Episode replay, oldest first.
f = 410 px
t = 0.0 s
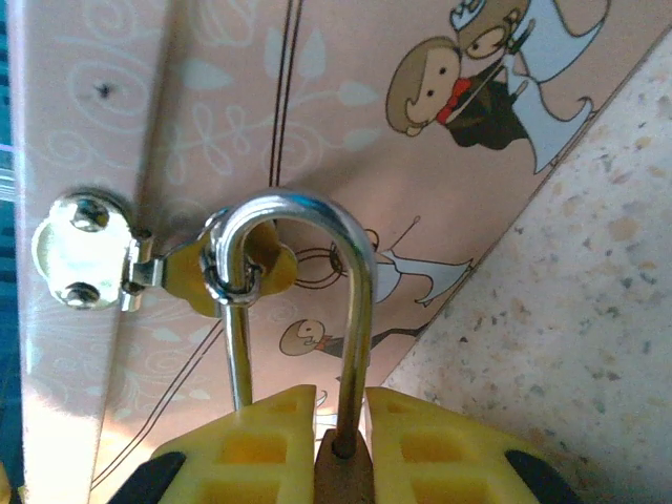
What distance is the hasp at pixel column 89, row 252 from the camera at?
2.6in
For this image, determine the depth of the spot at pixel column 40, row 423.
3.8in
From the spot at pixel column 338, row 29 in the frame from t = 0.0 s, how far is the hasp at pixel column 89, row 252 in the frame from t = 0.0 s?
2.1in
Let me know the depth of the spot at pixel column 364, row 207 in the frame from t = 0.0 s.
3.2in
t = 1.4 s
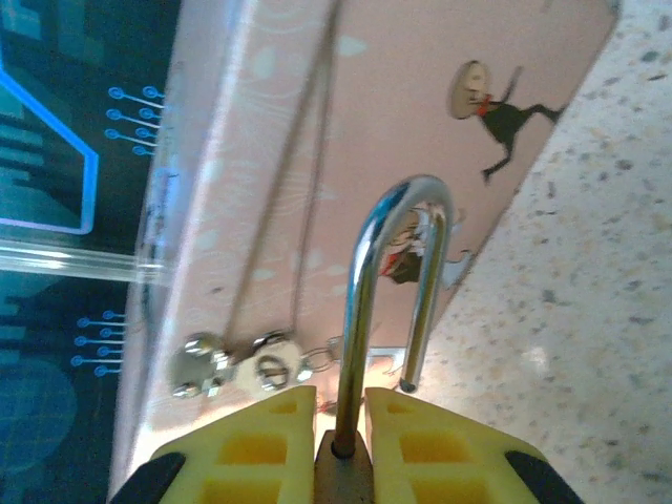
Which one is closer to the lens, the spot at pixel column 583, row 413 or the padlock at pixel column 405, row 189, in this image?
the padlock at pixel column 405, row 189
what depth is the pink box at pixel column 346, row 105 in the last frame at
3.3in
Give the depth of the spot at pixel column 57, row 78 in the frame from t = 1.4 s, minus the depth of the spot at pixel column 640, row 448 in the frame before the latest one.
17.5in
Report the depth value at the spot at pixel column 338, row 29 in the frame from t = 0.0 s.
2.3in
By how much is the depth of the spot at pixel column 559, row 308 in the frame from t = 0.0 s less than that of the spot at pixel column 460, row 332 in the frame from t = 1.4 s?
2.1in
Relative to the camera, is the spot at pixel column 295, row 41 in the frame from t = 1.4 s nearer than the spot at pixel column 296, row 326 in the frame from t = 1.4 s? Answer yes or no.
yes
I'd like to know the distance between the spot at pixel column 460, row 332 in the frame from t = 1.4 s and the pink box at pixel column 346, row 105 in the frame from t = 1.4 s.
3.1in
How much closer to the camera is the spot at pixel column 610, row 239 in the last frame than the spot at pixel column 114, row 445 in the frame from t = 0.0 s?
0.8in
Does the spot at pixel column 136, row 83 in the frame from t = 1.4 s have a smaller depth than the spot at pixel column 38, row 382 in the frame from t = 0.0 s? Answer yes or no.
no
